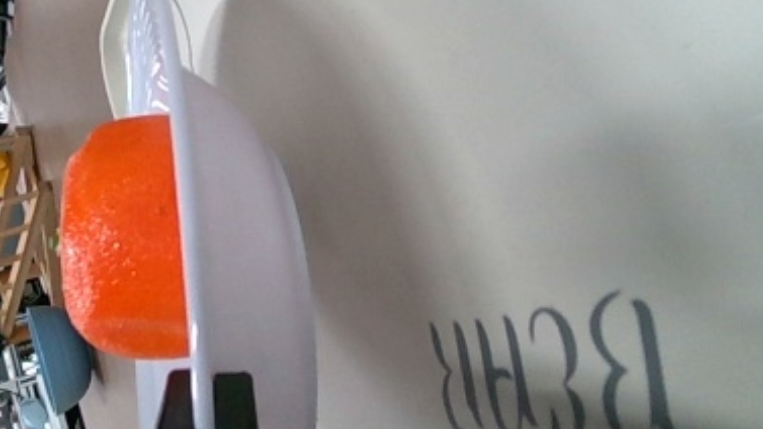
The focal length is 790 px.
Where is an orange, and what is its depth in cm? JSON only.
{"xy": [122, 243], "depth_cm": 21.0}
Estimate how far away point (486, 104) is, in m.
0.168
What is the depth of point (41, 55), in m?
0.771
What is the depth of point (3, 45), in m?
1.041
